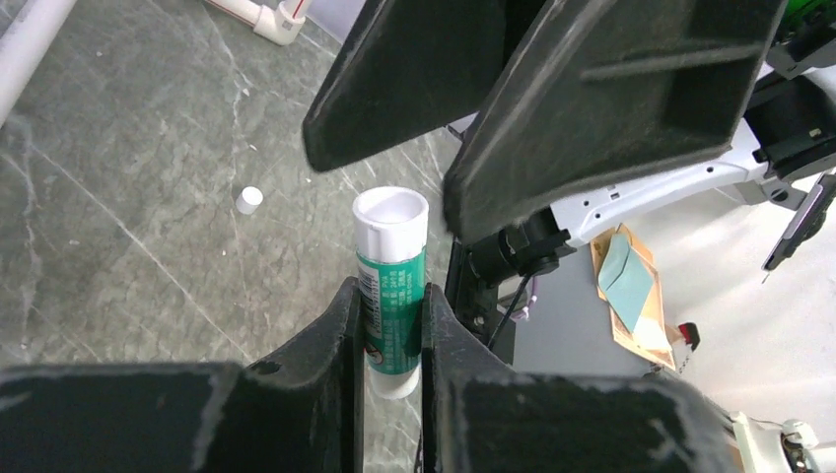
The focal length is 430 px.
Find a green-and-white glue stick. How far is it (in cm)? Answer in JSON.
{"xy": [390, 266], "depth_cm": 10.9}
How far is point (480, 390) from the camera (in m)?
0.033
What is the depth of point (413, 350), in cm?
12.9
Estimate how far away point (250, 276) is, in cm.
39.4
